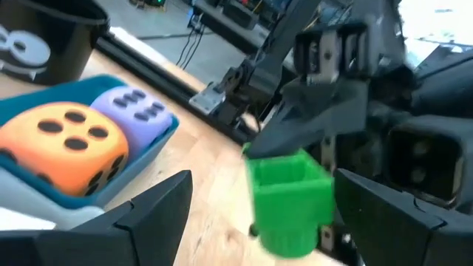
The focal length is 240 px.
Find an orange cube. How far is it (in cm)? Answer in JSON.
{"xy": [61, 140], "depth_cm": 19.5}
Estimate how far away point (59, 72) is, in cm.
33.8
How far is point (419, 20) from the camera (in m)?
3.71
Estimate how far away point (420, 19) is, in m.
3.70
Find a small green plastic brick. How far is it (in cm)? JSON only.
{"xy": [284, 228], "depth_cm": 9.8}
